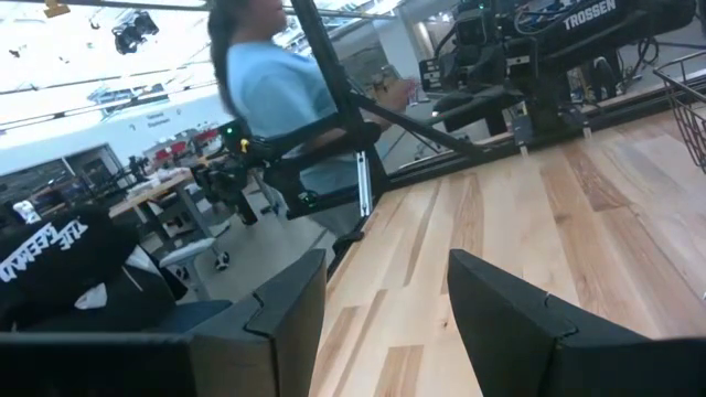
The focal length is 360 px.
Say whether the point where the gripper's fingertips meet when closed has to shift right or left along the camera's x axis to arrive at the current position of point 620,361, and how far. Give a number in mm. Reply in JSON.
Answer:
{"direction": "right", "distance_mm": 24}

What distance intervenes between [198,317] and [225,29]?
2.361 feet

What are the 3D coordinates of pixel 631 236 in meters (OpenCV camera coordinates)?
(0.281, 0.037, 0.362)

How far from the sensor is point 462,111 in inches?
40.70

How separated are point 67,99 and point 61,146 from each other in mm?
498

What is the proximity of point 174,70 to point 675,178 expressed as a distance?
4606 mm

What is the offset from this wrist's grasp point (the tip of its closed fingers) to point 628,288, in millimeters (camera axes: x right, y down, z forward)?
(224, 58, 196)

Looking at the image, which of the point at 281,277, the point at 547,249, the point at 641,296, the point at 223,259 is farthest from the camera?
the point at 223,259

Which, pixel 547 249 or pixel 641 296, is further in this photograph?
pixel 547 249

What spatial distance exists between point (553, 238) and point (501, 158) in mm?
329

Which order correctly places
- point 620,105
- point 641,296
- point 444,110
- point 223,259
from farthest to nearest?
point 223,259
point 444,110
point 620,105
point 641,296

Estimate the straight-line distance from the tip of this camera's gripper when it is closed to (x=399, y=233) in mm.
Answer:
493

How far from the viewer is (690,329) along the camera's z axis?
253 millimetres

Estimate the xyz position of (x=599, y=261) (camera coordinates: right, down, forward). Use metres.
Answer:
(0.239, 0.061, 0.348)

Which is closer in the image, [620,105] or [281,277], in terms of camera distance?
[281,277]

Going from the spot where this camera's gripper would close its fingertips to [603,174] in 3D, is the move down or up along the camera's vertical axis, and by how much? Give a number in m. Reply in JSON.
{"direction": "up", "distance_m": 0.053}

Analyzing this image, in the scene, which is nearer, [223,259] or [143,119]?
[223,259]

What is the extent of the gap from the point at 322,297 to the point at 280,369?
3.5 centimetres

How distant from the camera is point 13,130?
3.554m

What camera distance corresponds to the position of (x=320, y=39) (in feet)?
2.377

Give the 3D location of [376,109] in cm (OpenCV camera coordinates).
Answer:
(4.6, -19.3, 76.7)

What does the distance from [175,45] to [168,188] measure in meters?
1.845

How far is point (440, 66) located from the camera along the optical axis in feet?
1.875

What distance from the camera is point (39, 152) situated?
362.9cm

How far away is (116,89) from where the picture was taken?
3.909 metres

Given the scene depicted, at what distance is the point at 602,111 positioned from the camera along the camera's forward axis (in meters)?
0.652

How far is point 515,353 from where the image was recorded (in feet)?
0.230
